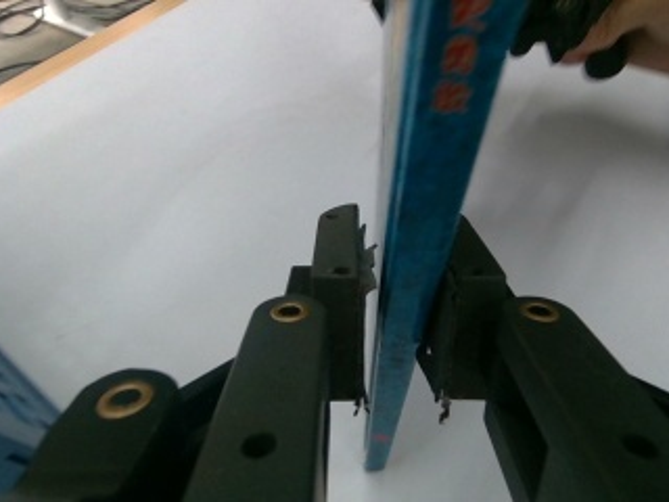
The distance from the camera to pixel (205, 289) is 238mm.
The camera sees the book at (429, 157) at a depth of 62mm.
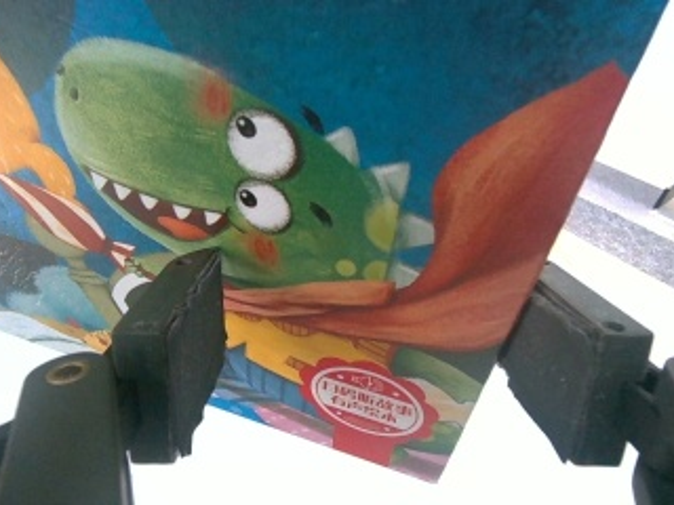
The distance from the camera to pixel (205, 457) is 222mm.
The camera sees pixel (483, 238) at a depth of 76mm.
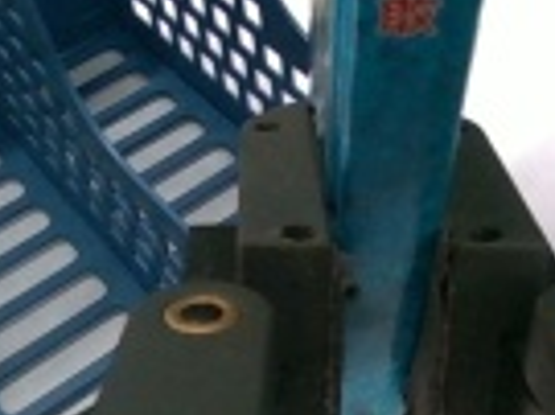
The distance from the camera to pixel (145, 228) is 301mm.
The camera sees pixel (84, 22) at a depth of 458mm.
